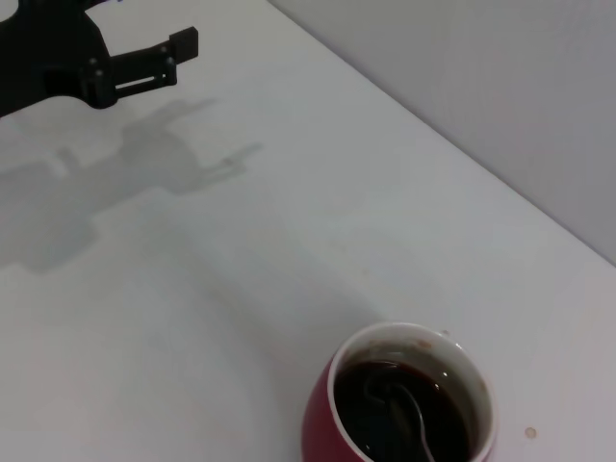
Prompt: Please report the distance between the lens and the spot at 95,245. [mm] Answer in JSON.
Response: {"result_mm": 399}

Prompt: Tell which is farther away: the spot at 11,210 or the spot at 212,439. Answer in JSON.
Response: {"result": "spot at 11,210"}

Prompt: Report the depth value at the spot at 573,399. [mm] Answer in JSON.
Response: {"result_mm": 368}

